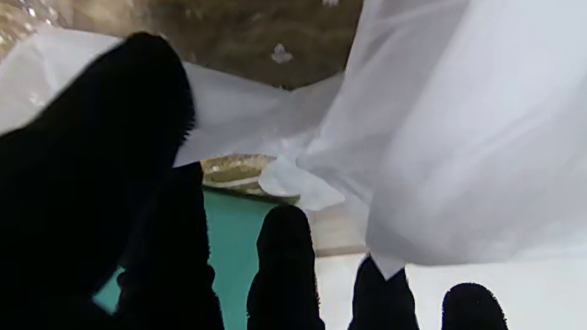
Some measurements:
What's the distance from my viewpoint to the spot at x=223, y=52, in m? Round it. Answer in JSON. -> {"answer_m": 0.13}
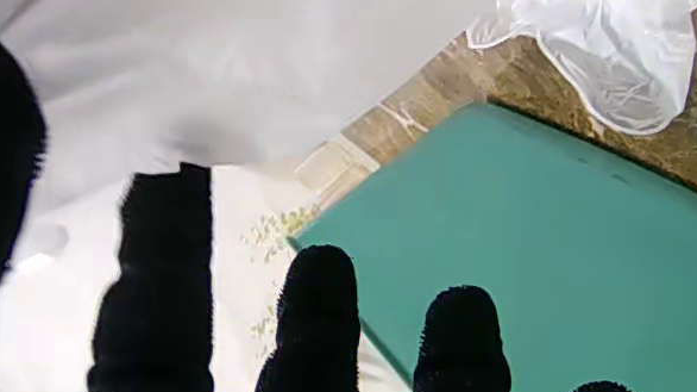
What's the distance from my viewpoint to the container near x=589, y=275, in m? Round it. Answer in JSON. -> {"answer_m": 0.28}
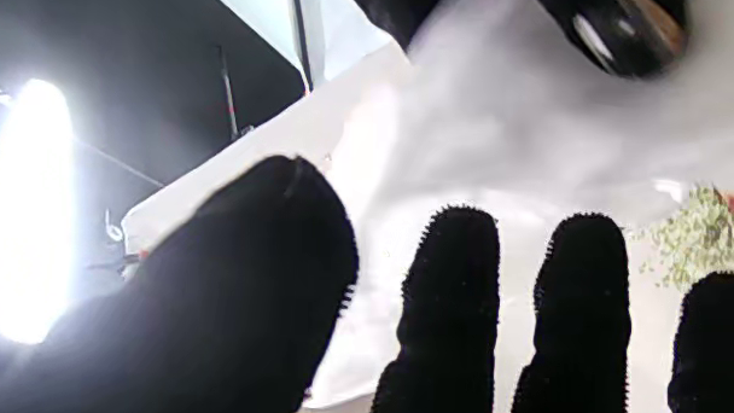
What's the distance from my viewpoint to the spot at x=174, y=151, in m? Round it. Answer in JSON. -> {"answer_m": 3.36}
